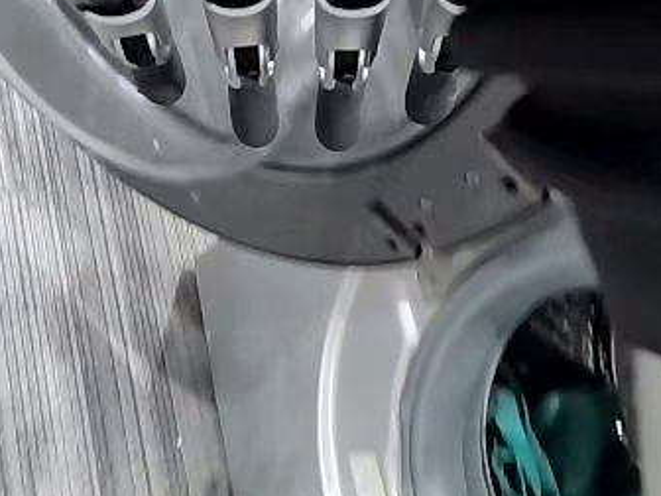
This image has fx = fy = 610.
* **lens-to-point column 124, row 300 distance:** 63.7 cm
* **Distance (point column 164, row 44, point column 274, row 420):** 46.7 cm
* **point column 477, row 215 depth estimate:** 33.5 cm
* **point column 164, row 44 observed depth:** 14.4 cm
